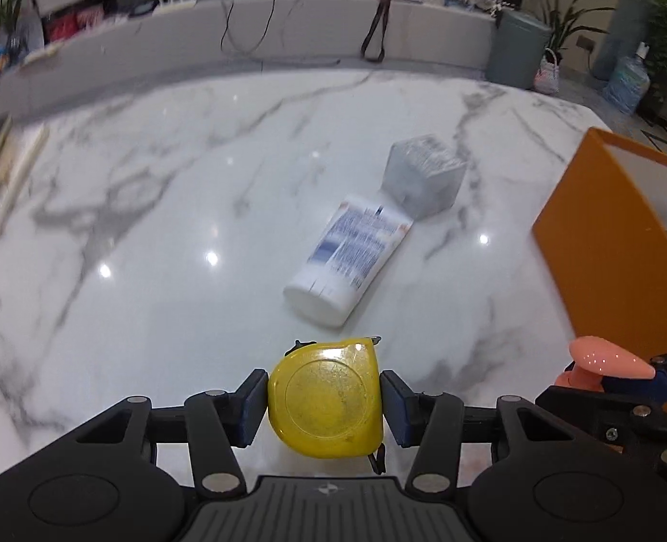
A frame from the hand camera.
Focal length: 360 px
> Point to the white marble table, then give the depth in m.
[157, 261], 0.25 m
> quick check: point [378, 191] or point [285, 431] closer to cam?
point [285, 431]
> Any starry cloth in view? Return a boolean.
False
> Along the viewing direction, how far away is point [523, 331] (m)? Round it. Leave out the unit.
0.23
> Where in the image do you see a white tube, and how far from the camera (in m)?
[349, 261], 0.22 m
